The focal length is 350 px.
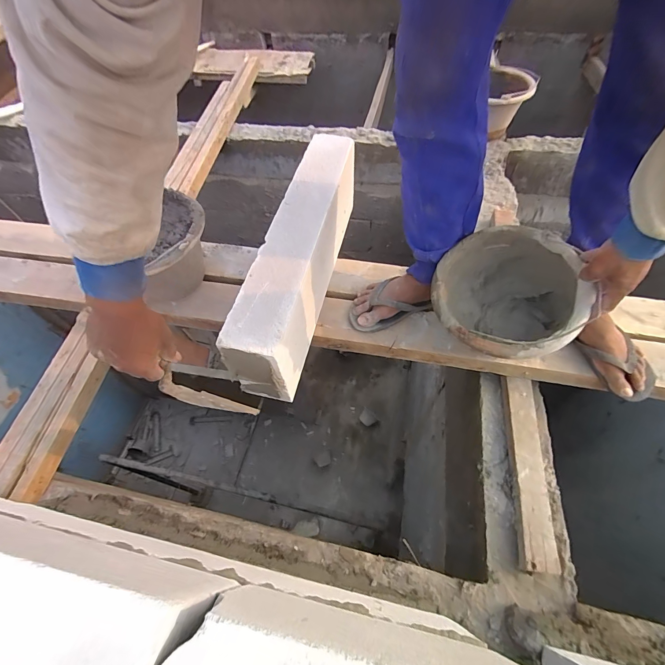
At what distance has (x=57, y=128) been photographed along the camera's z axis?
0.262m

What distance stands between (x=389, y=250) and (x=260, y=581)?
5.035 ft

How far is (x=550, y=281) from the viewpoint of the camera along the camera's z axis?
0.677 metres

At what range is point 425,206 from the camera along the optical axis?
2.007 ft

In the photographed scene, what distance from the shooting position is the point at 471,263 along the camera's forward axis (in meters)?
0.719

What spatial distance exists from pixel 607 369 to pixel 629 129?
0.416 metres

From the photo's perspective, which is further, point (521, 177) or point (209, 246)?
point (521, 177)

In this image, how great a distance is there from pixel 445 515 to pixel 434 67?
3.346ft

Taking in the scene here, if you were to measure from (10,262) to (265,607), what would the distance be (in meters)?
1.054

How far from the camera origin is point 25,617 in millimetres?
257

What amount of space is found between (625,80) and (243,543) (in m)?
0.921

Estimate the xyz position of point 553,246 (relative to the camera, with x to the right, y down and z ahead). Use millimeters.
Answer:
(385, -149, 609)

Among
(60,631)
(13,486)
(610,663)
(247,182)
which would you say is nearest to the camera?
(60,631)

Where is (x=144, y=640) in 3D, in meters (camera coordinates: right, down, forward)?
(-0.132, 0.216, 0.244)

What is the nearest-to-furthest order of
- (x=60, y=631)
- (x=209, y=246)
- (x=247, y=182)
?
(x=60, y=631) → (x=209, y=246) → (x=247, y=182)

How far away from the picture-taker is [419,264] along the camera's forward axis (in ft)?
2.463

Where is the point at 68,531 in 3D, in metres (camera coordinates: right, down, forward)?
(-0.348, 0.261, 0.459)

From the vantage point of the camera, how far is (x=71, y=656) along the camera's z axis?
0.797 feet

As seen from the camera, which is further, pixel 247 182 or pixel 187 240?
pixel 247 182

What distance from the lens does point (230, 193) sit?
1.602m

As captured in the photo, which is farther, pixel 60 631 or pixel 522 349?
pixel 522 349

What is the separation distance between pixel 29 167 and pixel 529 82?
7.121 ft

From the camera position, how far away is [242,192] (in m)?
1.579
